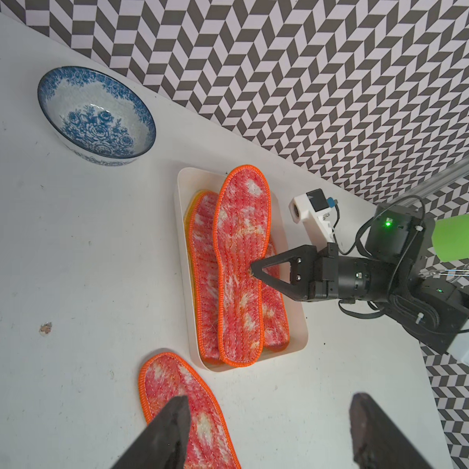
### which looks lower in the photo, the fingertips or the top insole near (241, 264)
the fingertips

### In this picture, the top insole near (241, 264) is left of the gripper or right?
left

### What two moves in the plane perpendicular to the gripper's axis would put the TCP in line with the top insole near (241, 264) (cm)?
left: 1.5, then down: 9.7

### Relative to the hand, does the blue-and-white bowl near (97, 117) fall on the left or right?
left

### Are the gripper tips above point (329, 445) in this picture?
yep

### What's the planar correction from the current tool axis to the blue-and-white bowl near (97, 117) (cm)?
left: 22.0, then up: 7.4

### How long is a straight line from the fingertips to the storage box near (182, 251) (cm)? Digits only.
30.4

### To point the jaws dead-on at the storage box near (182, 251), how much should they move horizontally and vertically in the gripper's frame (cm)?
left: 10.1, then down: 8.9

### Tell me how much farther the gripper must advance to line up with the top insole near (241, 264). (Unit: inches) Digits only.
9.9

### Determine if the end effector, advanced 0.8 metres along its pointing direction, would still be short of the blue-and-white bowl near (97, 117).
nope

